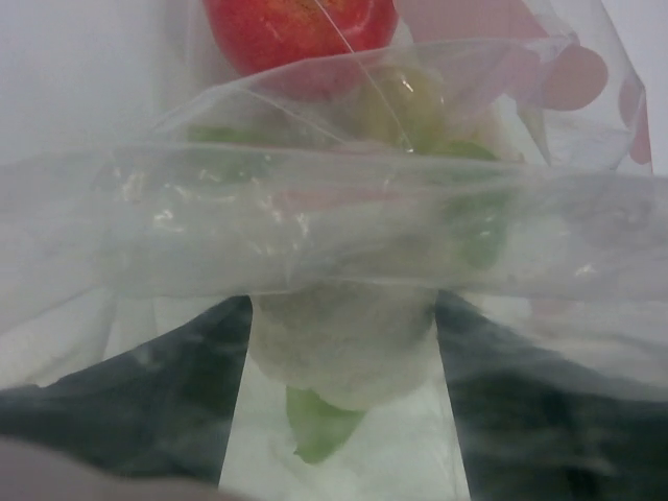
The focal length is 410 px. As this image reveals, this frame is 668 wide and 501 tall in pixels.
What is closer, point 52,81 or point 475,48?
point 52,81

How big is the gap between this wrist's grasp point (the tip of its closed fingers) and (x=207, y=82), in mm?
126

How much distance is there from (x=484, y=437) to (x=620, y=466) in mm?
47

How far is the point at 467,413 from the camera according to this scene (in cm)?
11.3

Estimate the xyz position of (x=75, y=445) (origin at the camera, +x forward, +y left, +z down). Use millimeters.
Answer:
(56, 37, 27)

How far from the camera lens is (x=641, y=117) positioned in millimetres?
274

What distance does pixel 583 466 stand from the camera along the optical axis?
0.060m

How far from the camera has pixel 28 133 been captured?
17.7 centimetres

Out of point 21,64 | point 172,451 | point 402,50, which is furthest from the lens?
point 402,50

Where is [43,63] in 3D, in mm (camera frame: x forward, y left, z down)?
(175, 129, -82)

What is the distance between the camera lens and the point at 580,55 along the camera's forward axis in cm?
25.6

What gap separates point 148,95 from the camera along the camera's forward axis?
188mm

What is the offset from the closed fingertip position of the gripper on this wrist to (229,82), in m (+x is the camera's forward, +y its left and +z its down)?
(0.047, 0.054, -0.100)

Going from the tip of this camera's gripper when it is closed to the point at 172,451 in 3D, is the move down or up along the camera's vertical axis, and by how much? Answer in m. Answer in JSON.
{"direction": "down", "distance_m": 0.023}

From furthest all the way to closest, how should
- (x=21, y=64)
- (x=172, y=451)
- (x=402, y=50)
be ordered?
1. (x=402, y=50)
2. (x=21, y=64)
3. (x=172, y=451)

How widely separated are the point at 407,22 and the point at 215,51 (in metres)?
0.100

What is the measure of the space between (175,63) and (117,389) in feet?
0.558

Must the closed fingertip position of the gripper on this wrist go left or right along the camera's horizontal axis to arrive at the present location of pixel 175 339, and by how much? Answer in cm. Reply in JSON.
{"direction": "left", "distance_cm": 4.1}

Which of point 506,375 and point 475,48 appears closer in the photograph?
point 506,375

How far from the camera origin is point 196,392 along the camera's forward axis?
0.097 metres

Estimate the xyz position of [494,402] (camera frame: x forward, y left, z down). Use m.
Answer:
(0.092, -0.035, 0.034)

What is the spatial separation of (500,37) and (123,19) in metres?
0.200

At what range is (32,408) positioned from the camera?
0.157ft

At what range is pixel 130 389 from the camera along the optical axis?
6.9cm

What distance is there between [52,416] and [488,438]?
0.088 metres

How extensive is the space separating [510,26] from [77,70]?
0.756 ft

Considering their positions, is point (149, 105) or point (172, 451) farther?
point (149, 105)
